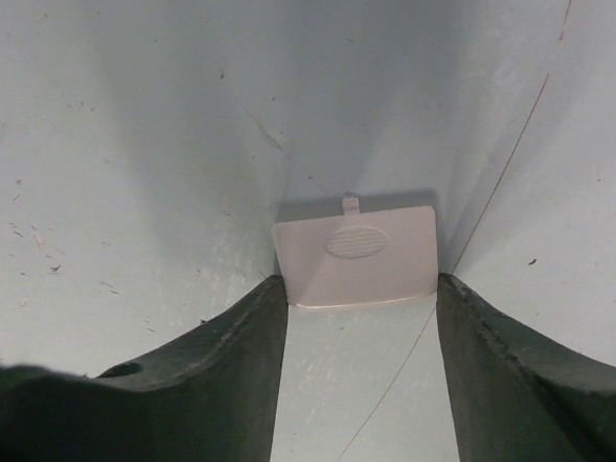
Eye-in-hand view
**The spot at pixel 246,102 farther than the spot at pixel 535,439 by (inches)? Return JSON.**
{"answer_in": 2.2}

**the spot at pixel 184,420 or the spot at pixel 25,330 nearer to camera
Return JSON.**
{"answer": "spot at pixel 184,420"}

**Depth estimate for the spot at pixel 170,360, please. Give it in inches. Return JSON.**
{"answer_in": 3.2}

**Distance from camera: which is greater, the spot at pixel 577,359 or the spot at pixel 441,25? Return JSON.**
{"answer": "spot at pixel 441,25"}

**Kindly provide the distance between the spot at pixel 170,360 and the spot at pixel 535,439. Give it in inches. Return JSON.**
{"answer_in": 2.4}

**Between the spot at pixel 184,420 and the spot at pixel 25,330, what's the distance (inches)? Return JSON.**
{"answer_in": 5.3}

